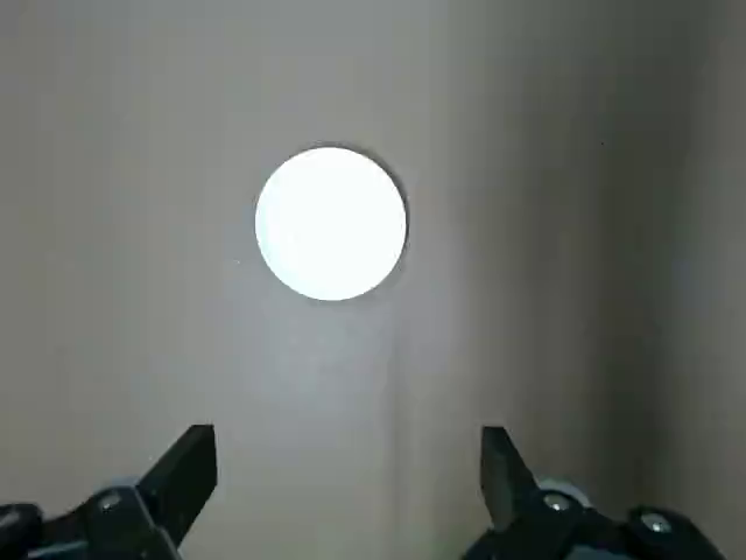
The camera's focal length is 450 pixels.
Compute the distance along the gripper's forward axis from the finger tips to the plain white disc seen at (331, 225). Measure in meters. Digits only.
0.422
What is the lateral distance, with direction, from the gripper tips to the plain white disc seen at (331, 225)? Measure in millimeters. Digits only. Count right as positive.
-53
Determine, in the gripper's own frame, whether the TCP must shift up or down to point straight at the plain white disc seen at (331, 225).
up
